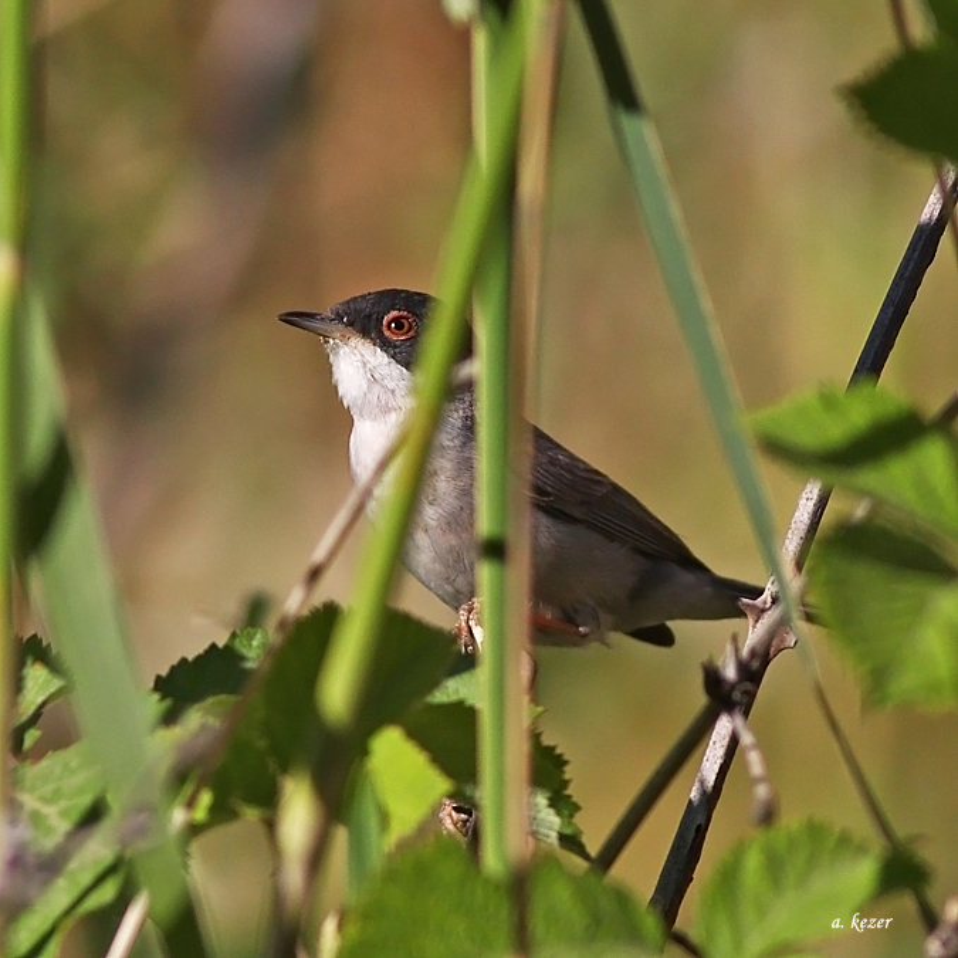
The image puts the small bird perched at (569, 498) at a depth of 52.8 centimeters.
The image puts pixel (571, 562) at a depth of 52.0 centimeters.
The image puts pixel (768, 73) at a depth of 62.4 centimeters.
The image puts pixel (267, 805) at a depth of 26.1 centimeters.
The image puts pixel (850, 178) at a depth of 60.0 centimeters.
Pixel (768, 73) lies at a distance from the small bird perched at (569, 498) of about 16.5 centimeters.
